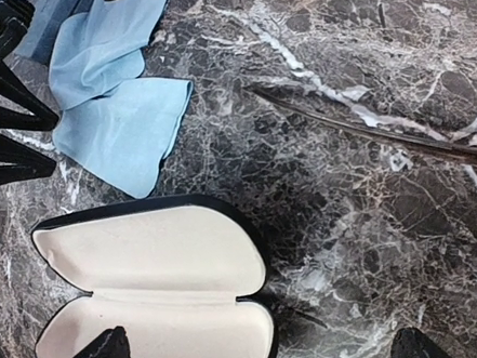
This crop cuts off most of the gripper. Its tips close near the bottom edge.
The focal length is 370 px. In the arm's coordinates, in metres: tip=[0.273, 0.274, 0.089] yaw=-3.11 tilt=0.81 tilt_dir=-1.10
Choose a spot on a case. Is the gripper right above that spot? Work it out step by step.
Case: pixel (169, 268)
Where the gripper would land: (330, 315)
Error right in the picture ≈ -0.080 m
Error up in the picture ≈ 0.023 m
Picture right, in the arm's axes = (cos(yaw), sin(yaw)) = (cos(-3.11), sin(-3.11)) = (-1.000, -0.032)
Picture up, in the arm's axes = (-sin(yaw), cos(yaw)) = (0.032, -1.000)
Move = error right * picture right + error up * picture up = -0.080 * (-1.000, -0.032) + 0.023 * (0.032, -1.000) = (0.081, -0.020) m
New position = tip + move = (0.273, 0.274) + (0.081, -0.020) = (0.354, 0.254) m
Length of the move = sqrt(0.081^2 + (-0.020)^2) = 0.083 m
Lined up (within 0.02 m)? 0.083 >= 0.02, so no
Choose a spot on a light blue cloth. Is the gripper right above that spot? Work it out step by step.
Light blue cloth: pixel (121, 119)
Where the gripper would land: (330, 315)
Error right in the picture ≈ -0.140 m
Error up in the picture ≈ 0.121 m
Picture right, in the arm's axes = (cos(yaw), sin(yaw)) = (cos(-3.11), sin(-3.11)) = (-1.000, -0.032)
Picture up, in the arm's axes = (-sin(yaw), cos(yaw)) = (0.032, -1.000)
Move = error right * picture right + error up * picture up = -0.140 * (-1.000, -0.032) + 0.121 * (0.032, -1.000) = (0.144, -0.117) m
New position = tip + move = (0.273, 0.274) + (0.144, -0.117) = (0.417, 0.157) m
Length of the move = sqrt(0.144^2 + (-0.117)^2) = 0.186 m
Lined up (within 0.02 m)? 0.186 >= 0.02, so no
